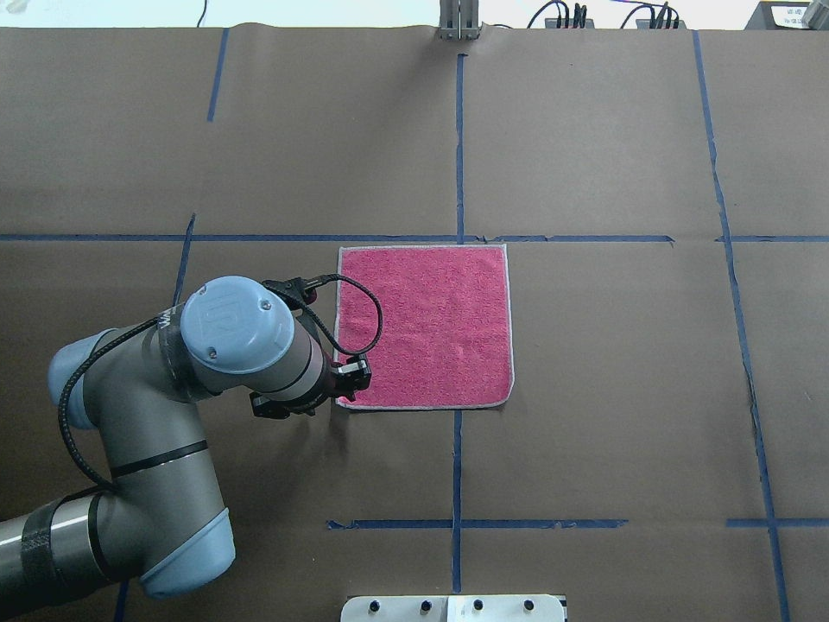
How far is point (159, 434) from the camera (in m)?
0.481
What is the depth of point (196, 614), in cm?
71.4
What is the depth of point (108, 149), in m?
0.941
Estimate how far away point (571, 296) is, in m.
0.863
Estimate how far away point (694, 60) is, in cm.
102.2
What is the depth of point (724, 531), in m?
0.755
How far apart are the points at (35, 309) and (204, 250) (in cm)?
24.0
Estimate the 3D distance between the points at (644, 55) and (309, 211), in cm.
61.6
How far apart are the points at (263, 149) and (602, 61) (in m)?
0.575
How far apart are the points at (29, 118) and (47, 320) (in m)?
0.364
